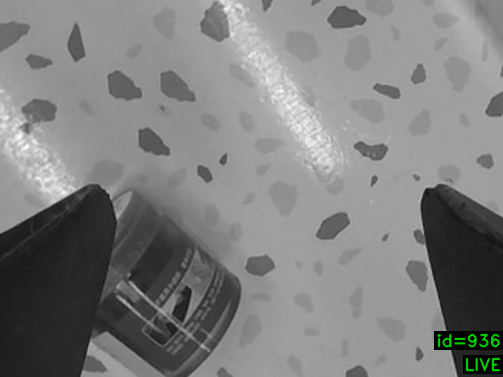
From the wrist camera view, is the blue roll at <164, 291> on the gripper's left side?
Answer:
yes
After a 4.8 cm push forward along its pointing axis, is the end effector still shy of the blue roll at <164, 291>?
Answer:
no
